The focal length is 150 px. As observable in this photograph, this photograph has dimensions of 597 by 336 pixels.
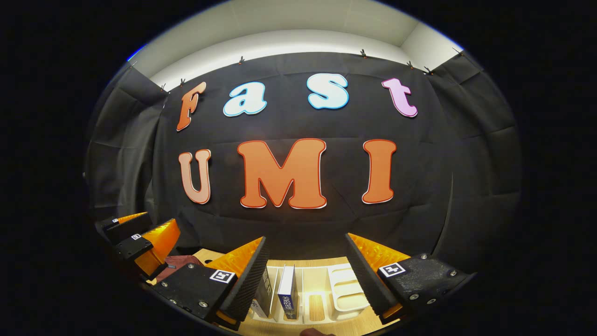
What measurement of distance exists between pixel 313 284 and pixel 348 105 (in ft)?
2.971

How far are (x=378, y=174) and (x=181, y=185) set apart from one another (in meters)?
1.044

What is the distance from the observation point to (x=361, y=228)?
0.659m

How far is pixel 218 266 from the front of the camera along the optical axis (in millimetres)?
75

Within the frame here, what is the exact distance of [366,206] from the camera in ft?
2.129

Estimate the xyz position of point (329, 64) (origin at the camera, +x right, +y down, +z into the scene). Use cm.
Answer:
(17.6, -73.8, 67.4)

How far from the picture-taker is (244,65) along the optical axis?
2.238ft

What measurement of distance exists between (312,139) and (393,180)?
46.6 centimetres

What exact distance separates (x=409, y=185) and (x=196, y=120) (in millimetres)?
1260

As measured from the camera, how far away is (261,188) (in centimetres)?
64.7

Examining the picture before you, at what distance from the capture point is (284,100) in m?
0.667

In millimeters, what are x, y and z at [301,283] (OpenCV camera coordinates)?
(3, 434, 376)

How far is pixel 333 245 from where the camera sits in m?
0.669

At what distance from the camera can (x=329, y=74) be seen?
66.5cm

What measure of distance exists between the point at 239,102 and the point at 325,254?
1.024 meters

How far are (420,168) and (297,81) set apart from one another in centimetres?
87.9

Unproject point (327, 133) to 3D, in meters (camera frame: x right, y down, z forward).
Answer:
(0.121, -0.196, 0.650)

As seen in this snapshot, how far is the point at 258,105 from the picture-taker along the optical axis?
674mm
